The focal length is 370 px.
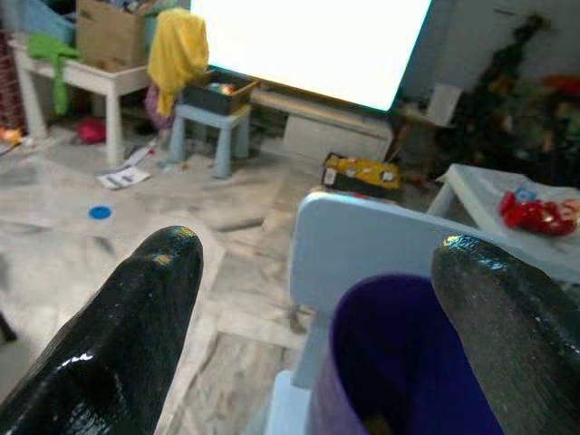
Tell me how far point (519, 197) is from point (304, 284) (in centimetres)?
76.2

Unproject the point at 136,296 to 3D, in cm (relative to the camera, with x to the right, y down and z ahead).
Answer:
(-2.8, 1.5, 6.6)

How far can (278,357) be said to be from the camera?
102.8cm

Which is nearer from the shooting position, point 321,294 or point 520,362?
point 520,362

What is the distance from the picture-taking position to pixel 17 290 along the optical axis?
3.348ft

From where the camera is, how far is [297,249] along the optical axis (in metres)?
0.560

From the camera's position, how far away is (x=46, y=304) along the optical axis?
100.6 cm

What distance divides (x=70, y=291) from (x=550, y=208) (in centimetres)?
133.4

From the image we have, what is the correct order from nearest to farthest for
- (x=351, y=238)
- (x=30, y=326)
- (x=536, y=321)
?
(x=536, y=321), (x=351, y=238), (x=30, y=326)

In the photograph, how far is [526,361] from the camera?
65 mm

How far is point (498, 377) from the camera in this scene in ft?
0.241

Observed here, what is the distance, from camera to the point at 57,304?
1.010 meters

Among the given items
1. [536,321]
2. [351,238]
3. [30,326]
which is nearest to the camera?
[536,321]

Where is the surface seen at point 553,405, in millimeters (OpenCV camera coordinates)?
(44, 32, 62)

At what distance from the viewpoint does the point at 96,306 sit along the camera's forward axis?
0.064m

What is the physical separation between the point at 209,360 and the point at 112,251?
0.515 m

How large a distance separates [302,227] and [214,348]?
2.042 feet

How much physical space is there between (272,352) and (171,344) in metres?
1.023

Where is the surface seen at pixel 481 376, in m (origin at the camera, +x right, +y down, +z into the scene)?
(0.042, 0.036, 0.081)

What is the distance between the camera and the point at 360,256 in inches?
21.98

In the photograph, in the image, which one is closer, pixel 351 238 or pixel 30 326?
pixel 351 238

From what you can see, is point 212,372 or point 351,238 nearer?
point 351,238

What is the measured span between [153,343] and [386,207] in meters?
0.496
